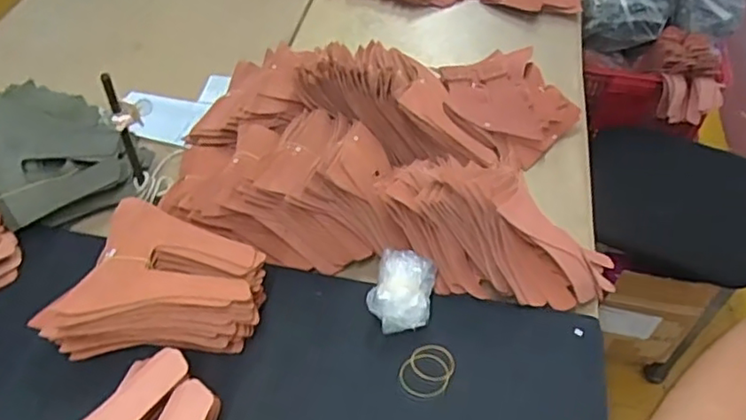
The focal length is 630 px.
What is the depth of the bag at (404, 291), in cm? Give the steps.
Edges: (399, 249), (399, 332)
Actual span ~ 9.4 cm
Apparent span = 332 - 249 = 83 px
Depth = focal length * actual span / apparent span = 630 * 9.4 / 83 = 71.3 cm
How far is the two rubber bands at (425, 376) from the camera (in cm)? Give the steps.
Edges: (398, 371), (455, 371)
Actual span ~ 6.2 cm
Apparent span = 455 - 398 = 57 px
Depth = focal length * actual span / apparent span = 630 * 6.2 / 57 = 68.5 cm
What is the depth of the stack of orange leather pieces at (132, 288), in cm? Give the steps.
Edges: (27, 322), (259, 320)
Actual span ~ 25.3 cm
Apparent span = sqrt((259 - 27)**2 + (322 - 320)**2) = 232 px
Depth = focal length * actual span / apparent span = 630 * 25.3 / 232 = 68.7 cm
